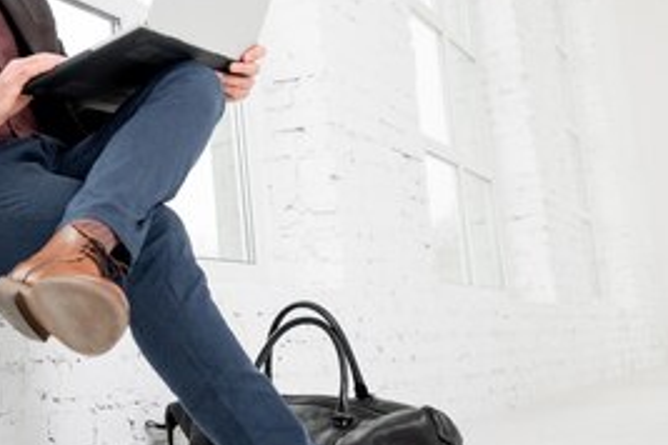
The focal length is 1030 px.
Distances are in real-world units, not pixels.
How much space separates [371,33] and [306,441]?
2332 mm

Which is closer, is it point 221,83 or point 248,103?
point 221,83

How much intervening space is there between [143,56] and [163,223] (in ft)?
0.78

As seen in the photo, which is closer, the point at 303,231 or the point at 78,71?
the point at 78,71

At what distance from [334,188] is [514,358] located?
1.95 metres

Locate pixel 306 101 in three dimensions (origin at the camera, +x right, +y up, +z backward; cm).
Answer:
(-9, 36, -311)

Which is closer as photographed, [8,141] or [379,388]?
[8,141]

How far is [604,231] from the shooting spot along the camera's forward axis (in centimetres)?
782

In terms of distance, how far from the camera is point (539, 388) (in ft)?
16.7

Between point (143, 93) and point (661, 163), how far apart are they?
8540mm

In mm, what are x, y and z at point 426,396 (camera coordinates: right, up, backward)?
(298, -581, -3606)

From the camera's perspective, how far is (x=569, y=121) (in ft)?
23.9

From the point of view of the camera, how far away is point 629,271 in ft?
27.0

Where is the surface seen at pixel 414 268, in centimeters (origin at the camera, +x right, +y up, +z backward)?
(26, -16, -363)

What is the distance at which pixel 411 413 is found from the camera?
184cm

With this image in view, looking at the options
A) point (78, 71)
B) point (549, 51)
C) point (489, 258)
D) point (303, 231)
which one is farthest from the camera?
point (549, 51)

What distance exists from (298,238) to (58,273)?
196 cm

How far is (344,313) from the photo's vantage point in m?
2.99

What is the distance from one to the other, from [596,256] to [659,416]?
13.1 ft

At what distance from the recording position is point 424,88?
4772mm

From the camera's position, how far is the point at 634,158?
30.4 feet

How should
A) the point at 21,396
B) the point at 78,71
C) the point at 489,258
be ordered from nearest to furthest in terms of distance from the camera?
the point at 78,71
the point at 21,396
the point at 489,258

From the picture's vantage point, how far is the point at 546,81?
6.53 metres
